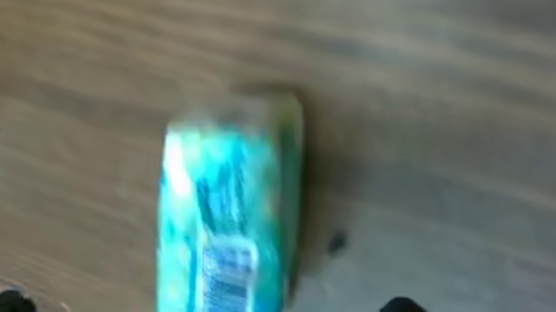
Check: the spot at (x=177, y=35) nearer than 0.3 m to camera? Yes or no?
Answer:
Yes.
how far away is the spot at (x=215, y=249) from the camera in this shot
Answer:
0.142 m.
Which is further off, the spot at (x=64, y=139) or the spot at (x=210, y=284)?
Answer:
The spot at (x=64, y=139).
